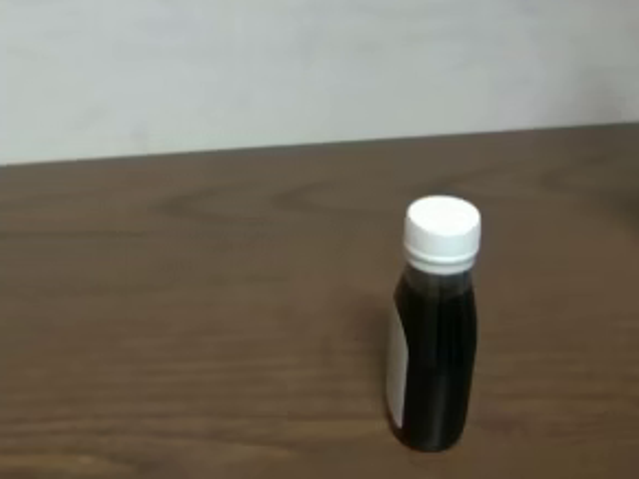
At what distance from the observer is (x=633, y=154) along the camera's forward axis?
59.6 cm

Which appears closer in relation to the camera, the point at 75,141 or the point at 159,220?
the point at 159,220

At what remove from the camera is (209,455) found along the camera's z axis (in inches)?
12.63

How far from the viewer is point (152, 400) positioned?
352 millimetres

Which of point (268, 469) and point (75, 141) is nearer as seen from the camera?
point (268, 469)

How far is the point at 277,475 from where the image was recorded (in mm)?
311

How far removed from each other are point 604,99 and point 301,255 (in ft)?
1.131

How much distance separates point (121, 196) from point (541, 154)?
13.44 inches

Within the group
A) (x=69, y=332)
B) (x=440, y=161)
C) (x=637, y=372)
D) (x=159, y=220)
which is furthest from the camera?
(x=440, y=161)

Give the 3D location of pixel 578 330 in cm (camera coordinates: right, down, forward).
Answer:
(14.2, 5.0, 39.8)

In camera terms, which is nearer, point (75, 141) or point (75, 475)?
point (75, 475)

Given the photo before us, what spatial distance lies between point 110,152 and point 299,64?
176 mm

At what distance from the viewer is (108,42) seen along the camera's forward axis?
55.5cm

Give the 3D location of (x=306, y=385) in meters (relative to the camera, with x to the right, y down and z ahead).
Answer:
(-0.007, 0.074, 0.361)

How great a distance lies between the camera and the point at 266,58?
1.899 feet

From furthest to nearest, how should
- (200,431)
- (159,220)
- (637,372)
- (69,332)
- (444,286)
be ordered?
(159,220)
(69,332)
(637,372)
(200,431)
(444,286)

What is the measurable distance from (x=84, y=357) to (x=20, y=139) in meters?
0.278

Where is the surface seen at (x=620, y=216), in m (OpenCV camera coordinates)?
(0.211, -0.016, 0.508)

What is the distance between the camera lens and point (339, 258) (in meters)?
0.465

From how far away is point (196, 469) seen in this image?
0.314m

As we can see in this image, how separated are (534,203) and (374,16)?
0.195m

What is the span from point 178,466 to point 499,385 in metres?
0.162

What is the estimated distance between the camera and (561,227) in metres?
0.497
